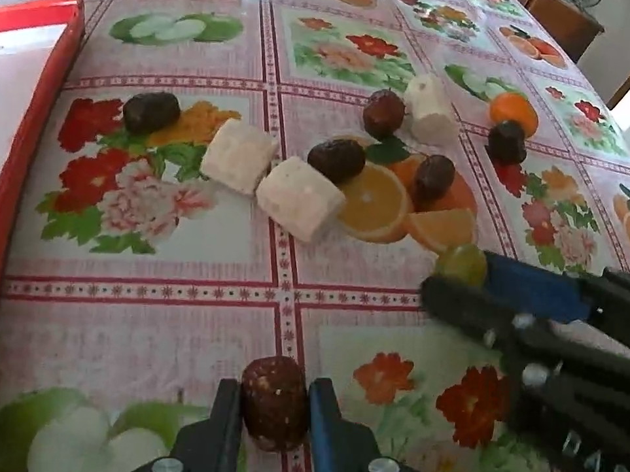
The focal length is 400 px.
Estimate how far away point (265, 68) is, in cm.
20.6
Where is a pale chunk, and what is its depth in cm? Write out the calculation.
Position in the image: (299, 197)
Endpoints: (269, 174), (328, 222)
Apparent size = sqrt((328 - 269)^2 + (222 - 174)^2) = 76 px
Physical size ≈ 2.8 cm
Distance = focal length * physical size / apparent size = 400 * 2.8 / 76 = 14.7 cm
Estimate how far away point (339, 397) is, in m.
0.135
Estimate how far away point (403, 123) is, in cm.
20.5
